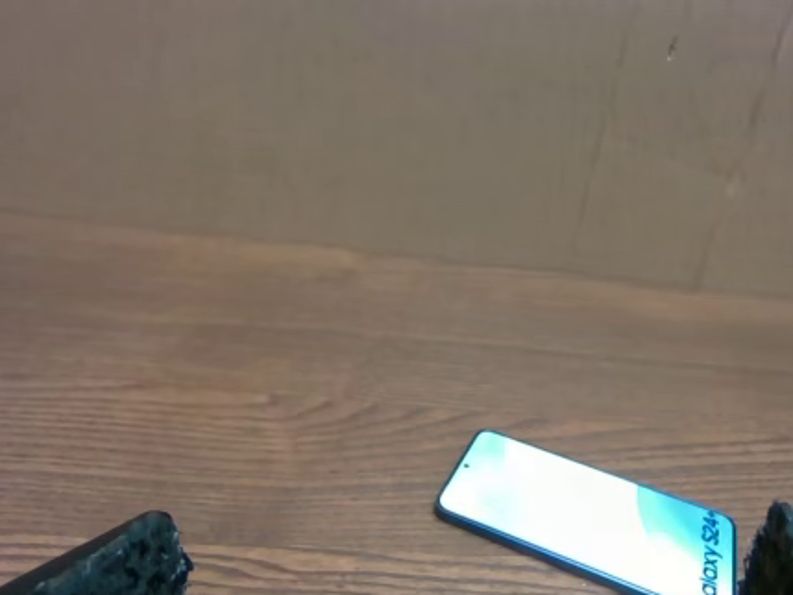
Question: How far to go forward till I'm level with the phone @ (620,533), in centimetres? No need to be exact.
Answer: 17 cm

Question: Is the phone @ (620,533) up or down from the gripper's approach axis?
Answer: down

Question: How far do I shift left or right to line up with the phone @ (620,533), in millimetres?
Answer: 78 mm right

